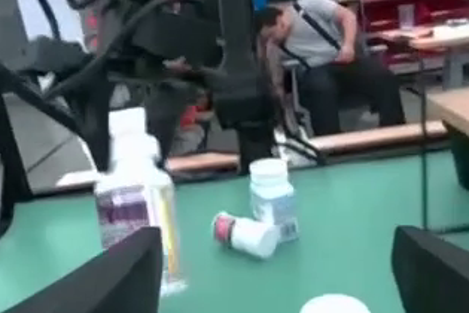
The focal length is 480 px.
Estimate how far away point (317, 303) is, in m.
0.28
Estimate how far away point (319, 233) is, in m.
0.52
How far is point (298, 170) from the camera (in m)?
0.70
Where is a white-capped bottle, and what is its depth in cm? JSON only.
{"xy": [133, 188], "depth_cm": 35.8}
